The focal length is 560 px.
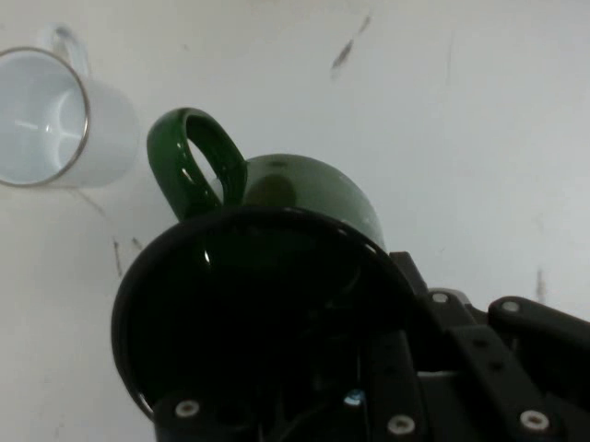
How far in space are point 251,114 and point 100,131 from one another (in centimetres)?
10.5

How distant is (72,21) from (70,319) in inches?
8.82

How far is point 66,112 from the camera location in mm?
409

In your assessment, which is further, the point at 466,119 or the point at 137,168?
the point at 137,168

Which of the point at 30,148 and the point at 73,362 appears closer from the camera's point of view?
the point at 30,148

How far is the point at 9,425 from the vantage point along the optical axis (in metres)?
0.434

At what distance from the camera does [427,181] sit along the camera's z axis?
378 millimetres

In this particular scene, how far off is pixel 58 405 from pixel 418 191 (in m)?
0.312

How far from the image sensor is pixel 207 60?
40.2cm

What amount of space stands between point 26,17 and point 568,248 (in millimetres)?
422

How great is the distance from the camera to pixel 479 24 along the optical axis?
0.372 meters

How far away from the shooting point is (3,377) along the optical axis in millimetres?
434

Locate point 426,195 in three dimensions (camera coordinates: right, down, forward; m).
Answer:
(0.088, -0.017, 0.378)

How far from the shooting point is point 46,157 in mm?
401

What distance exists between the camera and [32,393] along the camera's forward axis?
1.412ft

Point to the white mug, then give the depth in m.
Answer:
[51, 115], 0.401 m

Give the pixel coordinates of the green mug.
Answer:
(304, 198)

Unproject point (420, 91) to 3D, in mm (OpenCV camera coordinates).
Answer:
(84, -87, 378)
